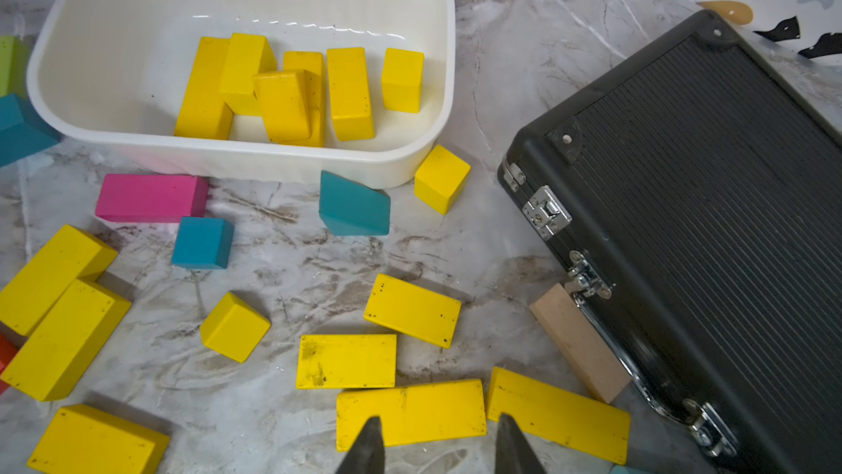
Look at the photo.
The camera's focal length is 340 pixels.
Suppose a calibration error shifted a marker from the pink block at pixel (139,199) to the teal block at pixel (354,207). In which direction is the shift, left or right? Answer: Right.
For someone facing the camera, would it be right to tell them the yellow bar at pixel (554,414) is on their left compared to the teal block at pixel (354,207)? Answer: Yes.
